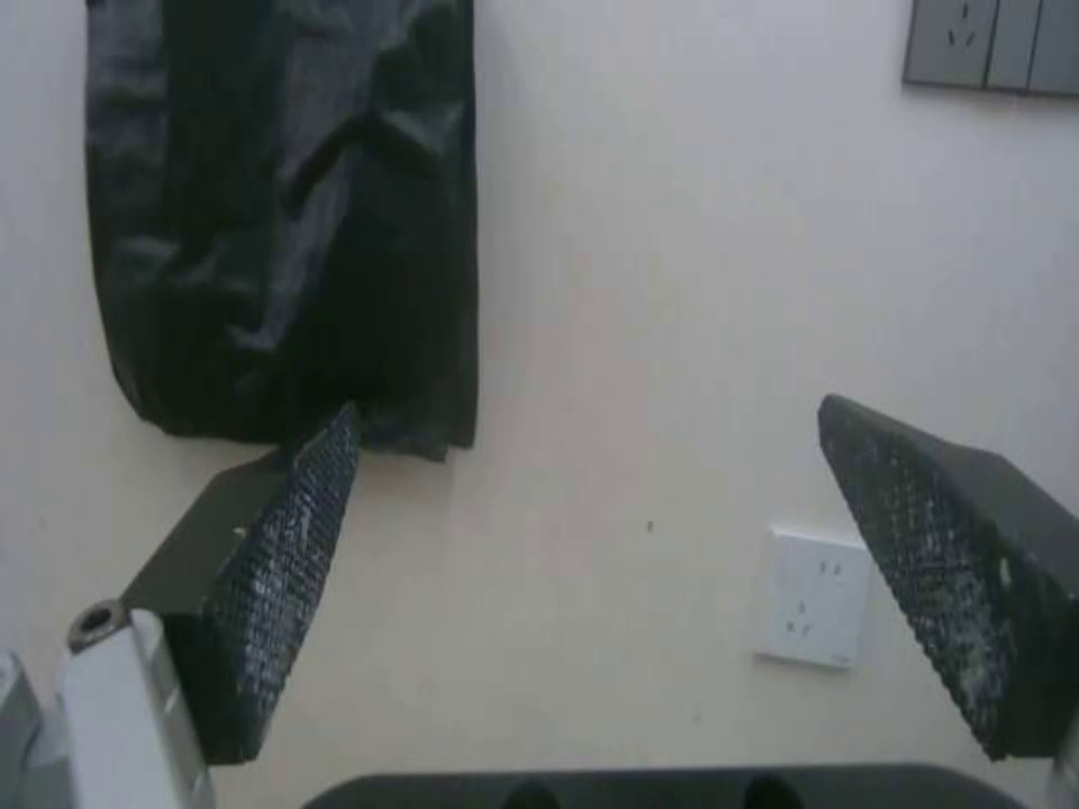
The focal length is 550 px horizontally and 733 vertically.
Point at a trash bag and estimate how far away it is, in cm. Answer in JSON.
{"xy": [282, 144], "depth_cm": 40.0}
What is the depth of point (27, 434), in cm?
49.4
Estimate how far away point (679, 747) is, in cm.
52.2
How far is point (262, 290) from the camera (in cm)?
42.1
